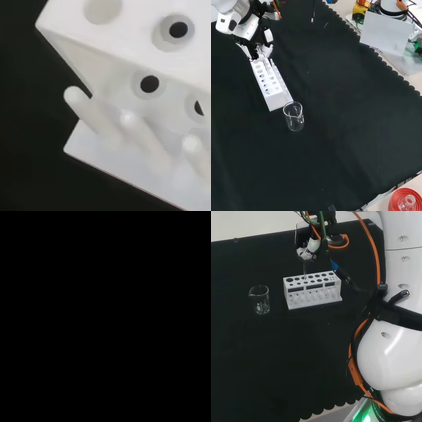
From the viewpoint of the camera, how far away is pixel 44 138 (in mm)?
336

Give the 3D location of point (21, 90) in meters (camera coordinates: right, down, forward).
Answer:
(-0.045, -0.008, 0.350)

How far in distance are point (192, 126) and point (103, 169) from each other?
48mm

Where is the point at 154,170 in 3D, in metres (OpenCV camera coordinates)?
(0.023, 0.031, 0.309)

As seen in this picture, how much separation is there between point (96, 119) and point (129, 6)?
0.059 meters

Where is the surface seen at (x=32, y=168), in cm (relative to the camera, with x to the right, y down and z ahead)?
(-3.7, 3.2, 33.2)

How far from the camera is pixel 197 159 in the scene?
24.9 centimetres

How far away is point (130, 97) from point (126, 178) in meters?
0.041

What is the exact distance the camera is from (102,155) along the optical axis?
1.051 feet

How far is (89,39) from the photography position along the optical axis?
246mm

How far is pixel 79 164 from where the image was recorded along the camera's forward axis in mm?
326

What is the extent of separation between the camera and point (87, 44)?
0.246 metres

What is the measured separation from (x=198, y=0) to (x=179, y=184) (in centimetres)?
10.0

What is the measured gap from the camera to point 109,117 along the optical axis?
0.296m

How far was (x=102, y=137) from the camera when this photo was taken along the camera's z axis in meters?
0.307

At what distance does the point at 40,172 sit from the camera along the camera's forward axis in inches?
13.01
